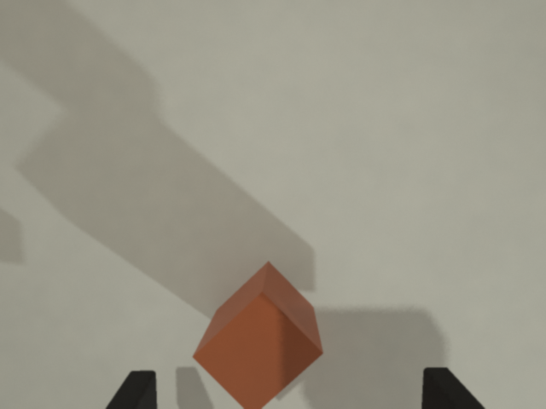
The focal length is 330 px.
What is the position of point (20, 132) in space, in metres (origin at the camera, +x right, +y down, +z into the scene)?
(-0.121, -0.034, 0.156)

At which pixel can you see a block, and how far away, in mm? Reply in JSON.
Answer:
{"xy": [260, 339], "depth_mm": 116}

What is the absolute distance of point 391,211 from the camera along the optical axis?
15.2 cm

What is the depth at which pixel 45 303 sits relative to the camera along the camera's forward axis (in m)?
0.16

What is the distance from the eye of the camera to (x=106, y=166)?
0.511ft

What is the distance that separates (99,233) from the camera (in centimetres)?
15.9

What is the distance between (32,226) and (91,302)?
0.05 metres

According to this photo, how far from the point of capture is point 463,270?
153 mm

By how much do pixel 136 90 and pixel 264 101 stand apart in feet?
0.20

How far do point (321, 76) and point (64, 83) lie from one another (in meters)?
0.12

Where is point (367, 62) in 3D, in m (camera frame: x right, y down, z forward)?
(0.042, -0.064, 0.147)

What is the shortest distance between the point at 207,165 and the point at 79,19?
8.9 centimetres

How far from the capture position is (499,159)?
14.8cm

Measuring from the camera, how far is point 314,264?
0.16 meters

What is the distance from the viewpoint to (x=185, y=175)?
0.507 ft
